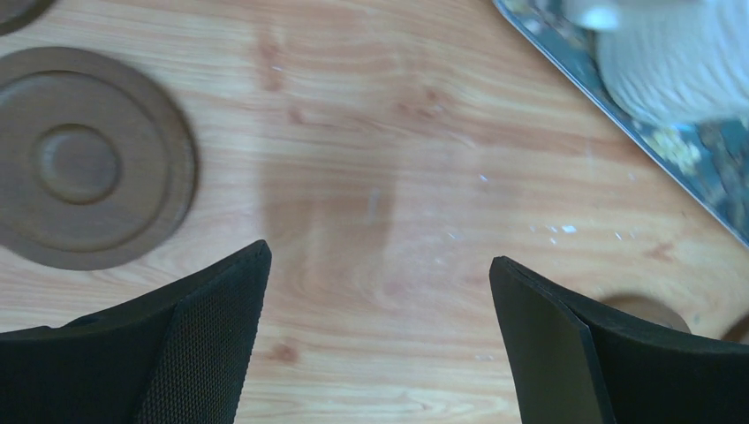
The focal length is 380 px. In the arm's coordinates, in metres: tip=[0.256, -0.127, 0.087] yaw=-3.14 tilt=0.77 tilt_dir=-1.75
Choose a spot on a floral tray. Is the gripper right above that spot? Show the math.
Floral tray: pixel (700, 152)
Going straight down, the gripper lands at: (358, 231)
Error right in the image ~ 0.225 m
Error up in the image ~ 0.053 m
Image right, in the arm's axes = (cos(yaw), sin(yaw)) = (cos(-3.14), sin(-3.14)) = (-1.000, -0.002)
Image up, in the arm's axes = (-sin(yaw), cos(yaw)) = (0.002, -1.000)
Move = error right * image right + error up * image up = 0.225 * (-1.000, -0.002) + 0.053 * (0.002, -1.000) = (-0.225, -0.053) m
Target = tip + move = (0.256, -0.127) + (-0.225, -0.053) = (0.031, -0.180) m
Length of the move = sqrt((-0.225)**2 + (-0.053)**2) = 0.231 m
Lined up (within 0.02 m)? 0.231 >= 0.02, so no
